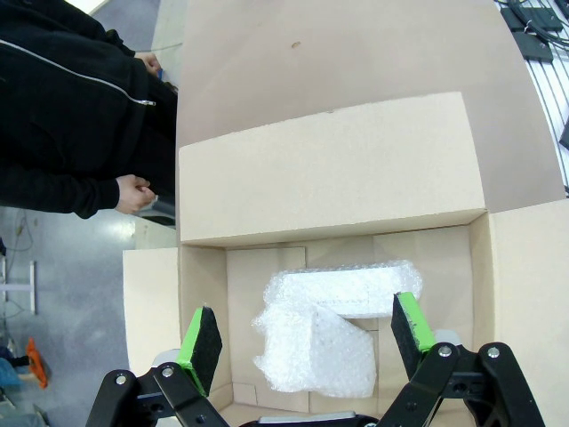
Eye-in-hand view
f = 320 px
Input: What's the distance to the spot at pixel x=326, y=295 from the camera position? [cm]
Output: Approximately 33 centimeters.
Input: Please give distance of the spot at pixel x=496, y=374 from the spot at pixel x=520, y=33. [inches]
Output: Best guess: 28 inches.
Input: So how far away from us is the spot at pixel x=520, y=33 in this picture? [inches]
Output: Somewhere near 18 inches.
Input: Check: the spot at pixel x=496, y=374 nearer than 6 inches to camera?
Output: Yes.
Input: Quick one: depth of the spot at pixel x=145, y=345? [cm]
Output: It's 39 centimeters away.
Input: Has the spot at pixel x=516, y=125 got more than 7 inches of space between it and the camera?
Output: Yes.
